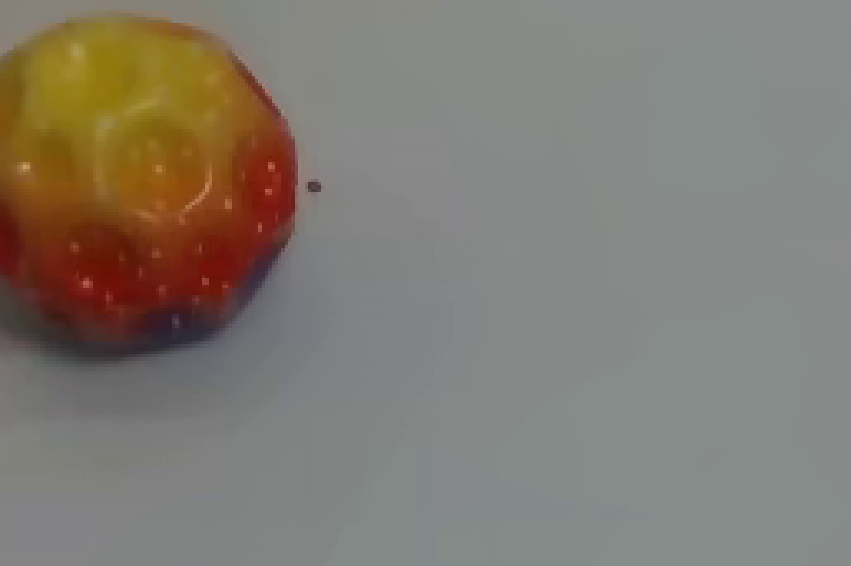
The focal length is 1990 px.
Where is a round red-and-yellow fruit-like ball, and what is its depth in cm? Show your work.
Position in the image: (124, 153)
Edge pixels: (14, 289), (239, 64)
Size in pixels = sqrt((239 - 14)^2 + (289 - 64)^2) = 318 px
Actual size ≈ 5.6 cm
Distance from the camera = focal length * actual size / size in pixels = 1990 * 5.6 / 318 = 35.0 cm
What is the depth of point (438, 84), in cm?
42.5
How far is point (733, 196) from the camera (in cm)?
40.4
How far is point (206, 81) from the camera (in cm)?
35.5
